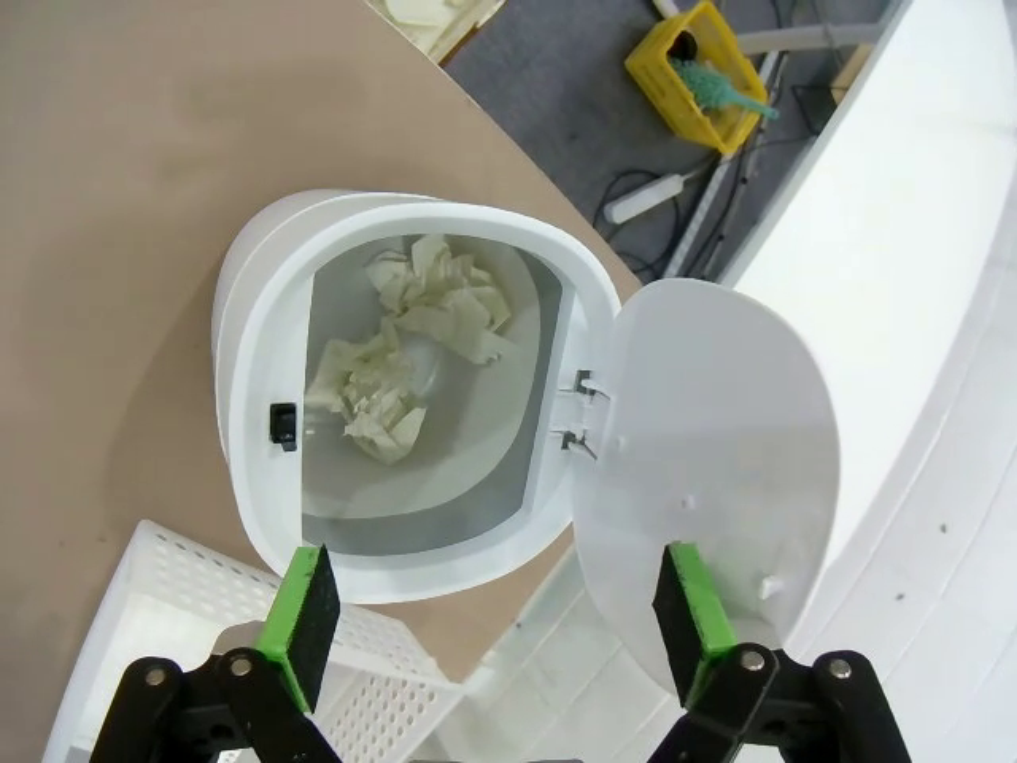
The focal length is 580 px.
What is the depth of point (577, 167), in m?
1.32
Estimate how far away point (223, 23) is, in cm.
19.9
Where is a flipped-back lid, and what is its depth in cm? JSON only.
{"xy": [719, 457], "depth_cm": 13.0}
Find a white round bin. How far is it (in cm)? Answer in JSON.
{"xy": [436, 523], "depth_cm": 23.1}
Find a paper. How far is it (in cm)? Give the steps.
Position in the image: (436, 294)
Edges: (412, 253), (485, 362)
Apparent size = sqrt((485 - 412)**2 + (362 - 253)**2) = 131 px
True size ~ 6.4 cm
Distance from the camera = focal length * true size / apparent size = 580 * 6.4 / 131 = 28.3 cm
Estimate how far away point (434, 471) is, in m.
0.27
